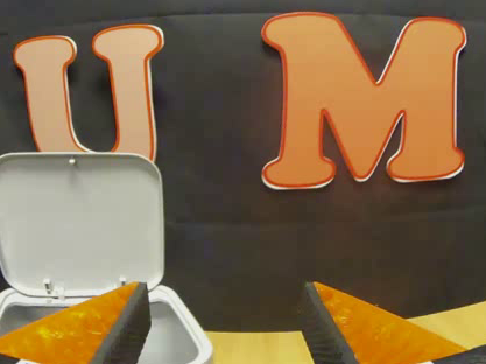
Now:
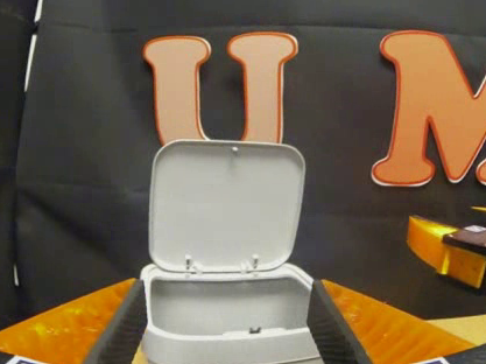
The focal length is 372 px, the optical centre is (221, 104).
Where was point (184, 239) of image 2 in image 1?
[38, 261]
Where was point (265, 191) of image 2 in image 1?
[117, 206]
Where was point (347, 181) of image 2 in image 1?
[237, 186]
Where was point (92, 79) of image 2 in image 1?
out of view
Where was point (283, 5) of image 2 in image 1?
out of view
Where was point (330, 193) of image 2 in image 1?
[219, 200]
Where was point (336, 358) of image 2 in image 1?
on the gripper
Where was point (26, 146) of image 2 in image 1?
out of view
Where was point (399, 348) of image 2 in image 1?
on the gripper
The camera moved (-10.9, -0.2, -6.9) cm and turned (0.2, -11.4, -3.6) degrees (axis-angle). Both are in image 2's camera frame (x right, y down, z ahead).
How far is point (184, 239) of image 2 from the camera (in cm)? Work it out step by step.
Same point in image 1: (38, 261)
Lens distortion: too large to triangulate
Estimated depth: about 48.9 cm
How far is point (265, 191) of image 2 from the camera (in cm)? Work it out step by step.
Same point in image 1: (117, 206)
Lens distortion: too large to triangulate
Estimated depth: about 50.7 cm
